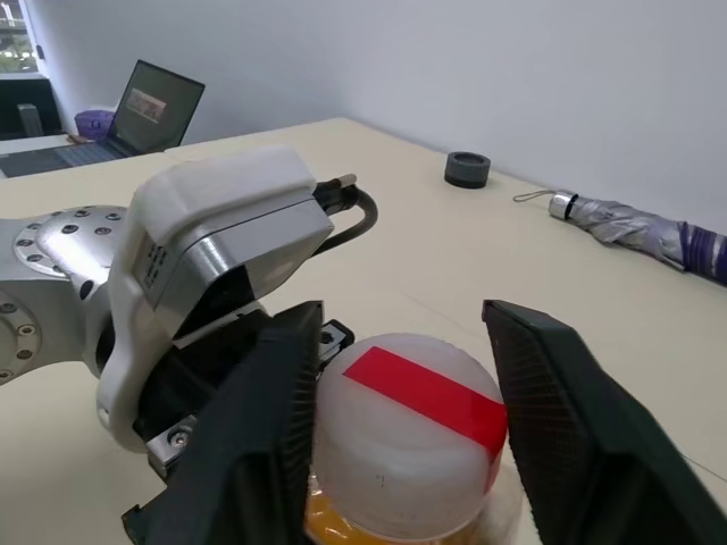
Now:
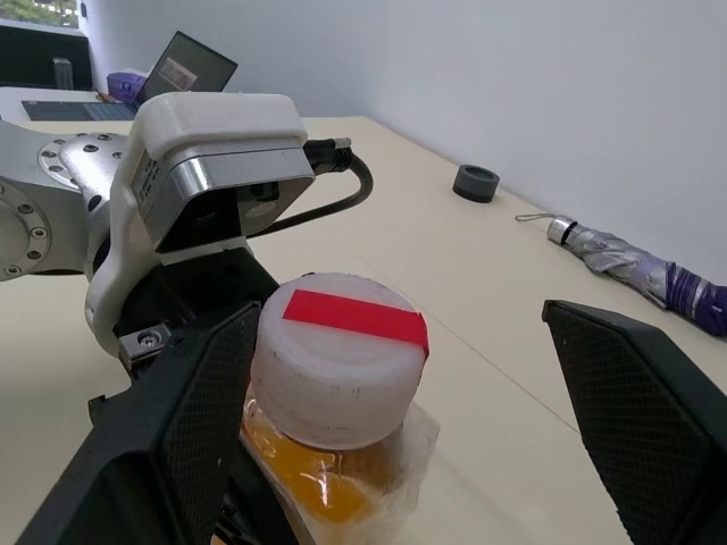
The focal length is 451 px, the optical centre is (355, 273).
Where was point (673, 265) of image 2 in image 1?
[684, 224]
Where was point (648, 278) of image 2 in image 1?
[661, 242]
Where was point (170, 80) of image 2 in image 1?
[139, 111]
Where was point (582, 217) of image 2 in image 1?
[581, 189]
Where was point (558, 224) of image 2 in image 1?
[559, 199]
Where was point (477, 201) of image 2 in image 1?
[471, 188]
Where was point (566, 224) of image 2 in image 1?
[567, 198]
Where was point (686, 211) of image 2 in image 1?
[688, 166]
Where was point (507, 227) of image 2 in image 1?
[506, 210]
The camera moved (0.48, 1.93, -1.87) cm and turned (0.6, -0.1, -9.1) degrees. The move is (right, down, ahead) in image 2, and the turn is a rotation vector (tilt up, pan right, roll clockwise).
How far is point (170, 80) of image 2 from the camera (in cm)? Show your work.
Same point in image 1: (139, 111)
Lens distortion: small
With the camera's turn undone = (139, 111) rotated by (-0.6, 0.1, 9.1) degrees = (169, 85)
Disparity in y = 85 - 80 = 5 px, too small to triangulate
Estimated depth ≈ 107.5 cm
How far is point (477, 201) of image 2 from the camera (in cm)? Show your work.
Same point in image 1: (471, 188)
Lens distortion: small
With the camera's turn undone = (471, 188) rotated by (-0.6, 0.1, 9.1) degrees = (483, 212)
Disparity in y = 212 - 201 = 11 px
Pixels from centre = 212 - 273 = -61 px
Depth = (focal length × move down - pixels from centre × move ahead) / disparity = (451 × 1.93 - (-61) × (-1.87)) / 11 = (870.43 - 114.07) / 11 = 756.36 / 11 = 68.8 cm
